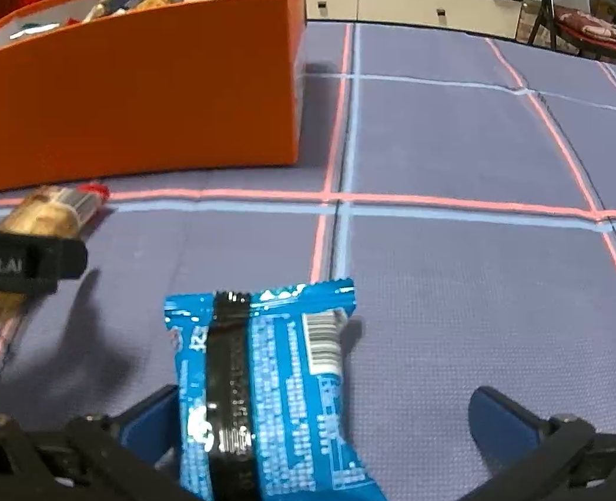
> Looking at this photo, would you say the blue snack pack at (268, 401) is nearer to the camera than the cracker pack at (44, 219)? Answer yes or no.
yes
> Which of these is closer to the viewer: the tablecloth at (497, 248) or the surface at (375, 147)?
The tablecloth at (497, 248) is closest.
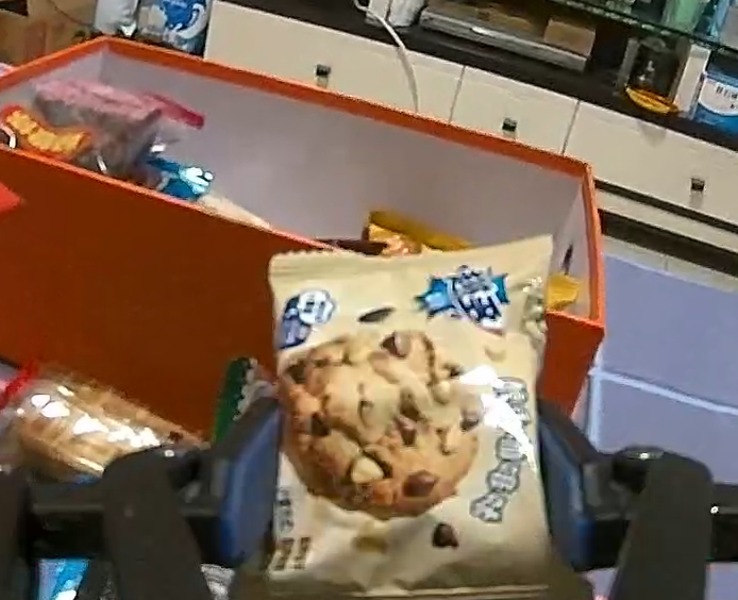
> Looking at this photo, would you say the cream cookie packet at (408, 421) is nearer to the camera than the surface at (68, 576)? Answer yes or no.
yes
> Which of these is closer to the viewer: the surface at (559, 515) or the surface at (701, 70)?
The surface at (559, 515) is closest.
